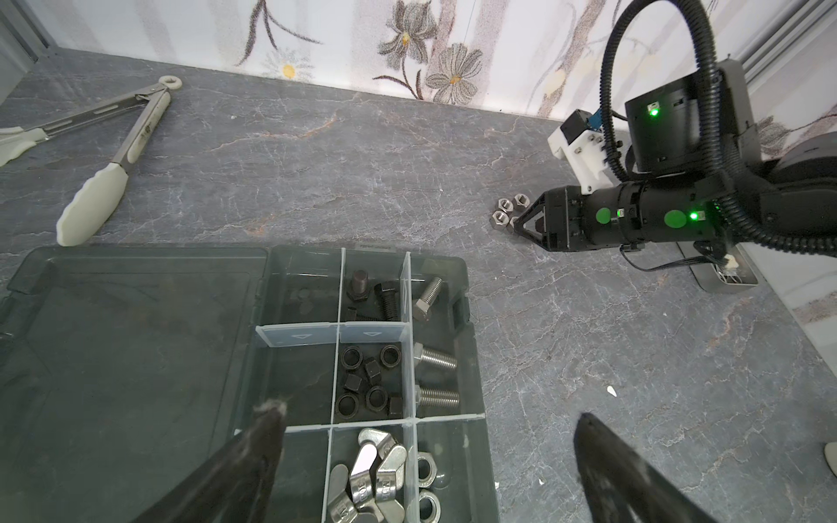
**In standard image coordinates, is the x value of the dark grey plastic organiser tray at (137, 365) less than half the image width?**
yes

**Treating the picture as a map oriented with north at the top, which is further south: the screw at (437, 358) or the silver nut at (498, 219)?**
the screw

